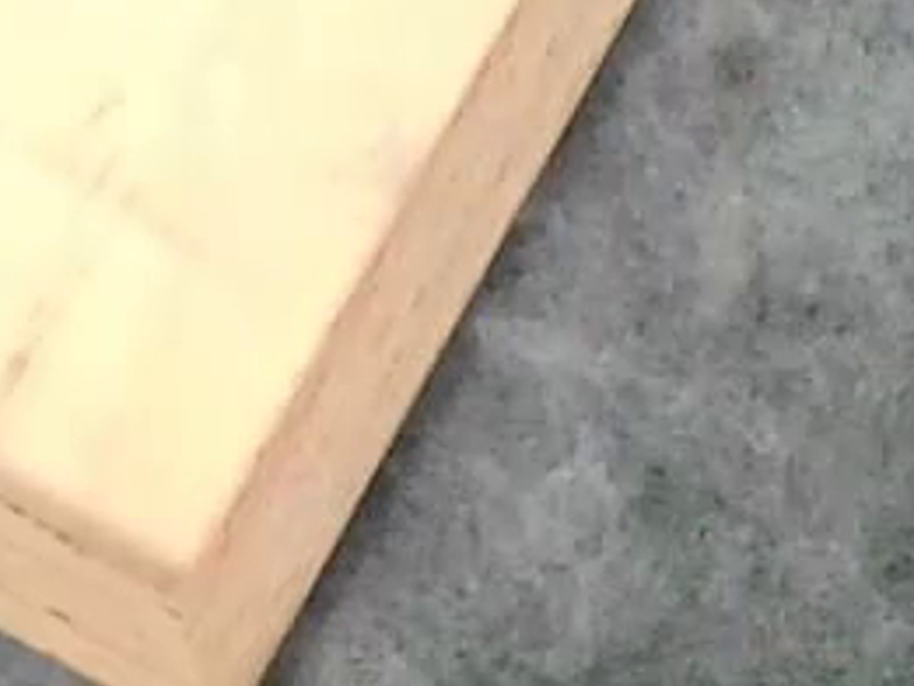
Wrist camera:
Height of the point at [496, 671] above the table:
0.000 m.
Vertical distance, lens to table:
0.144 m.
